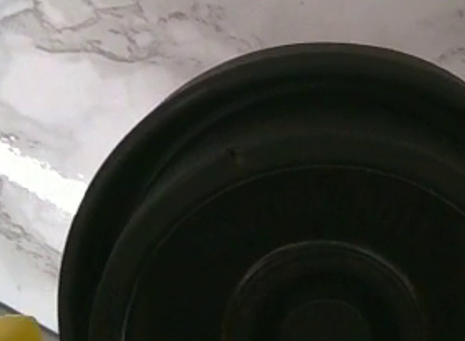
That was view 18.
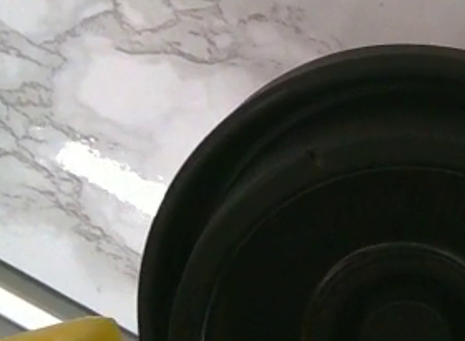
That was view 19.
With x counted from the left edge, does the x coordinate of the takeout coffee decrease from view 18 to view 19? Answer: no
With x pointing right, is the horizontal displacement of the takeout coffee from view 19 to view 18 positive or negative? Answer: negative
